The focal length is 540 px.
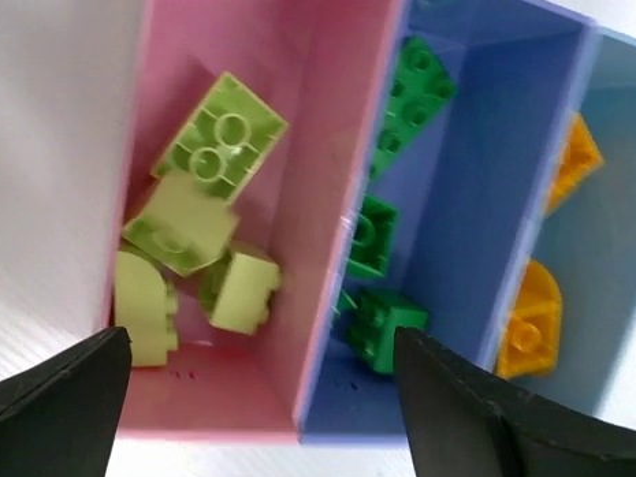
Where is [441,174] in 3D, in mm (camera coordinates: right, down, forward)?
(58, -30, 261)

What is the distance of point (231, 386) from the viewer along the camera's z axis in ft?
0.689

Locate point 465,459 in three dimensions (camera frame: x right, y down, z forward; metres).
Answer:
(0.026, 0.039, 0.093)

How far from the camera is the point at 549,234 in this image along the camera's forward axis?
0.291 meters

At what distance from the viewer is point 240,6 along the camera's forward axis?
0.715 feet

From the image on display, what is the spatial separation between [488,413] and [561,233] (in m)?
0.224

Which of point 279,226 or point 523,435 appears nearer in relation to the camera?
point 523,435

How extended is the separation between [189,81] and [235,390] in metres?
0.125

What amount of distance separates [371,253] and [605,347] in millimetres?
117

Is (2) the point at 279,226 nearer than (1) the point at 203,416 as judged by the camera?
No

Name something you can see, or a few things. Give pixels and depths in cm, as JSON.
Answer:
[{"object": "glossy thin-walled bins", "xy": [234, 410], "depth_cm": 19.1}]

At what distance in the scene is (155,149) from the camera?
8.57 inches

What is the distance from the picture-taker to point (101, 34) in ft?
0.674

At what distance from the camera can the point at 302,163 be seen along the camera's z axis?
21.9 centimetres

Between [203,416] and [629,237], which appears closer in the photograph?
[203,416]

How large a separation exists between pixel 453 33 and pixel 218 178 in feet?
0.396

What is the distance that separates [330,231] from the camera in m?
0.187

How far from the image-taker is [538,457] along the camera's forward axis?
0.218 ft
